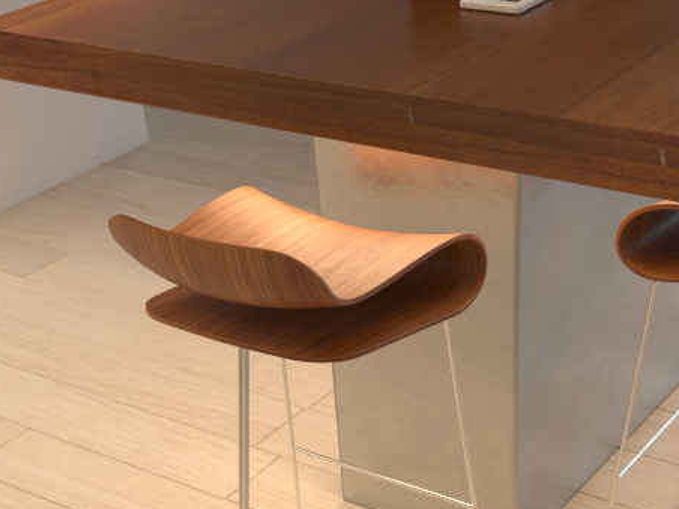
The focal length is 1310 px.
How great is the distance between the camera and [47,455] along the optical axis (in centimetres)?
268

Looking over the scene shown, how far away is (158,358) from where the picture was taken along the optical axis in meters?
3.03

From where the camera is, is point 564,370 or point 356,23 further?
point 564,370

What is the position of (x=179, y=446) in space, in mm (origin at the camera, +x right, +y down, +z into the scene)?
(-329, 389, 2675)

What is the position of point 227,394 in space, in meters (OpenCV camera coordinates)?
(-0.24, 0.30, 2.86)

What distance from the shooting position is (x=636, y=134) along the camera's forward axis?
146 cm

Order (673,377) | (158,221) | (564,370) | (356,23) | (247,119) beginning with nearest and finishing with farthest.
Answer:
(247,119), (356,23), (564,370), (673,377), (158,221)

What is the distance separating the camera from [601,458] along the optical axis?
8.16ft

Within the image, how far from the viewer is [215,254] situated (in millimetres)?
1647

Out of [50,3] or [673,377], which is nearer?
[50,3]

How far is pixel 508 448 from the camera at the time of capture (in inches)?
85.2

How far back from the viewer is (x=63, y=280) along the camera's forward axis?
3.46m

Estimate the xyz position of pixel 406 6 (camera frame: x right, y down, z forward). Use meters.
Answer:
(0.10, -0.34, 1.97)

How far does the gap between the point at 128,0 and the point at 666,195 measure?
98cm

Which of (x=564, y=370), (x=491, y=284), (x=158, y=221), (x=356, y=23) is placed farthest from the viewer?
(x=158, y=221)

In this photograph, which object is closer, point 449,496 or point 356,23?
point 356,23

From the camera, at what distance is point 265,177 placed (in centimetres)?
403

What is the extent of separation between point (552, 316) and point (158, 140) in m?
2.46

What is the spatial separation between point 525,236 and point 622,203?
1.15 ft

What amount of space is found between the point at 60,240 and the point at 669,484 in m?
1.93

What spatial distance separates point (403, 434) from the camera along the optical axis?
7.53ft

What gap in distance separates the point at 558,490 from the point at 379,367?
0.41m

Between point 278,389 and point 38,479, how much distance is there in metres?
0.56
